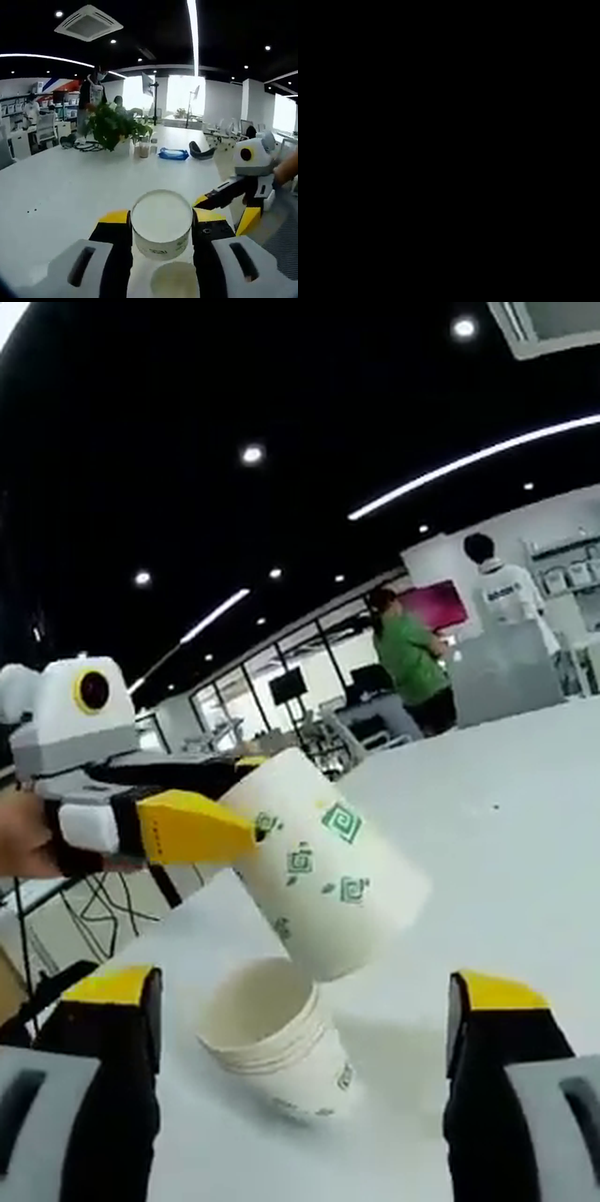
A straight line from the potted plant at <113, 124> to the table at <51, 192> would be 0.43 m long.
With the white paper cup at <161, 225> set to zero depth, point <113, 75> sits at 5.49 m.
When point <154, 86> and point <196, 110> are compared by camera distance, the farther is point <196, 110>.
